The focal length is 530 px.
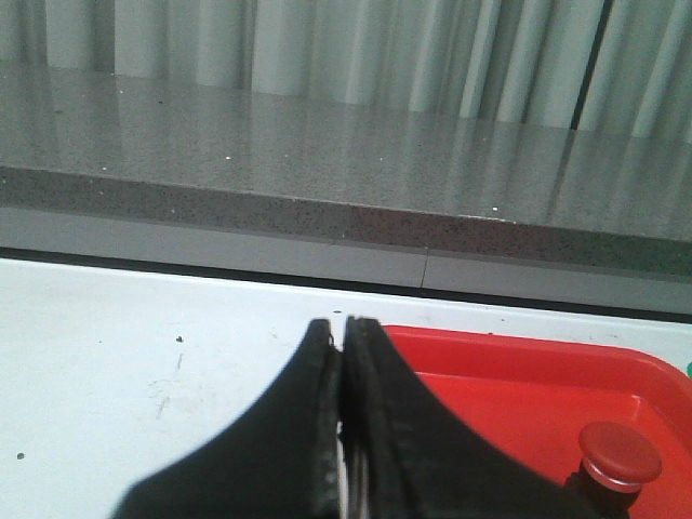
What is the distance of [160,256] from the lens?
54.8cm

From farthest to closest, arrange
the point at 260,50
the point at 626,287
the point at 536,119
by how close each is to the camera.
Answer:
the point at 536,119 > the point at 260,50 > the point at 626,287

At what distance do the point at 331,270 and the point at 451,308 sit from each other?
0.429 feet

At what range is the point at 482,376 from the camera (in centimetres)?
43.6

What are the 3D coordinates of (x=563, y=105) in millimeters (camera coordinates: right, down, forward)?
(463, -278, 1139)

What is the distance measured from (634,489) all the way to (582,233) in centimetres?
31.8

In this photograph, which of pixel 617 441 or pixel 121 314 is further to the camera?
pixel 121 314

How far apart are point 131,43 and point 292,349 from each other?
871 millimetres

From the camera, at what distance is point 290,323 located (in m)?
0.484

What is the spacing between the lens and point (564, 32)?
1085 mm

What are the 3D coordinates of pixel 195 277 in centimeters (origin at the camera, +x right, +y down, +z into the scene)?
(-15.6, 4.3, 54.6)

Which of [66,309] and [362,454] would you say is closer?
[362,454]

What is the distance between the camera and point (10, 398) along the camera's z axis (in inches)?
14.16

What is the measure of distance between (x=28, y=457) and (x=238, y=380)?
0.457 ft

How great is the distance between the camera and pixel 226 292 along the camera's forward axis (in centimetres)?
52.5

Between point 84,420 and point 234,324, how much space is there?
0.489 ft

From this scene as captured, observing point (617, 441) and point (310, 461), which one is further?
point (617, 441)

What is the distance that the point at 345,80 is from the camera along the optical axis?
1.113 meters

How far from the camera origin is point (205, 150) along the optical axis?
637mm

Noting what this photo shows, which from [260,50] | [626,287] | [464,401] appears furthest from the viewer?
[260,50]

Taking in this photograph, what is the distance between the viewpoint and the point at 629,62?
112.2cm

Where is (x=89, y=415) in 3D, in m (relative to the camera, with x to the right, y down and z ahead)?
(-0.170, 0.119, 0.353)

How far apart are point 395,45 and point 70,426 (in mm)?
969
